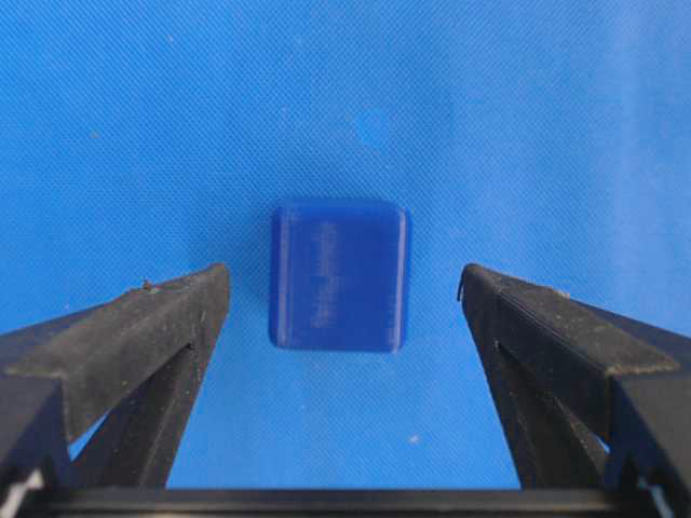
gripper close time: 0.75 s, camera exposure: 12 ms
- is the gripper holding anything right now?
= No, there's nothing gripped between the fingers.
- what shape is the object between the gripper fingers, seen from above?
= Roughly square, rounded corners
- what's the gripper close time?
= 0.75 s
- What's the z-distance of the spot at 186,289 from the camera? Use meters.
= 0.139
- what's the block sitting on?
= The block is on a blue, fabric-like surface.
